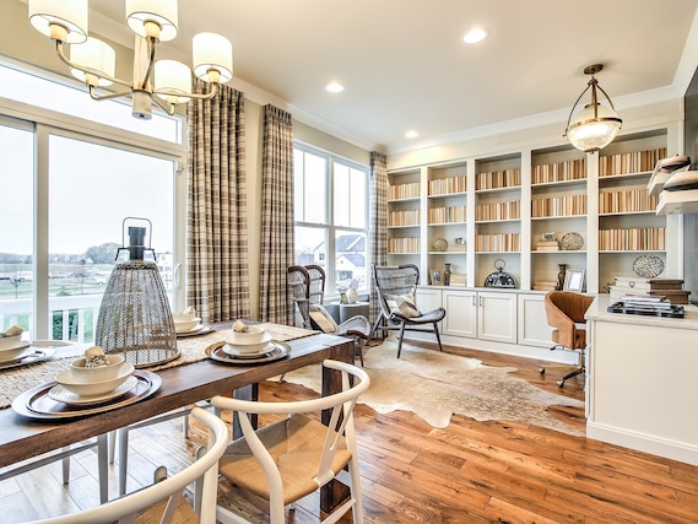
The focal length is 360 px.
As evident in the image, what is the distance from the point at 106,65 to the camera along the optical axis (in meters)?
1.66

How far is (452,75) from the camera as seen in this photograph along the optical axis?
3.29 m

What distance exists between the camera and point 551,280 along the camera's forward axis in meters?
4.54

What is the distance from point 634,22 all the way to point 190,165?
342cm

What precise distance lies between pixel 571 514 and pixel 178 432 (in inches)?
89.0

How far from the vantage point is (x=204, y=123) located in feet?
9.74

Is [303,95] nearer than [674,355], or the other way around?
[674,355]

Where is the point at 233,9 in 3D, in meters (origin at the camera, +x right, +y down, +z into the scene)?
(-0.77, -1.68, 2.35)

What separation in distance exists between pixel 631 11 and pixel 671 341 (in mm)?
2147

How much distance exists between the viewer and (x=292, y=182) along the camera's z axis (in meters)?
3.87

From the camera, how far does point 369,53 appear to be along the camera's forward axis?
9.54 feet

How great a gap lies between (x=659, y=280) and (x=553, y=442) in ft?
5.50

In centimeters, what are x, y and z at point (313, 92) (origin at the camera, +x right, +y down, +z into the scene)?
(-37, -170, 359)

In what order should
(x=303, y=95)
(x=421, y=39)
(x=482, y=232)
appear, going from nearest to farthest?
1. (x=421, y=39)
2. (x=303, y=95)
3. (x=482, y=232)

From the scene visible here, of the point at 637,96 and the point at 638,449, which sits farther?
the point at 637,96

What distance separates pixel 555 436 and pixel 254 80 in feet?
12.3

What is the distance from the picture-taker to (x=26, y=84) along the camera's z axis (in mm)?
2175

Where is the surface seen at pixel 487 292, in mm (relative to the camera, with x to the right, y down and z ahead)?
(1743, 387, 4612)

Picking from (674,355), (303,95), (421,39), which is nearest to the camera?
(674,355)

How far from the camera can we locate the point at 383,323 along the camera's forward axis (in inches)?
196

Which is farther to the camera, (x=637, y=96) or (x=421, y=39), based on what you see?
(x=637, y=96)

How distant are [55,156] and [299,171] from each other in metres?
2.47

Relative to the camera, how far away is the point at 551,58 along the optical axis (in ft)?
9.86
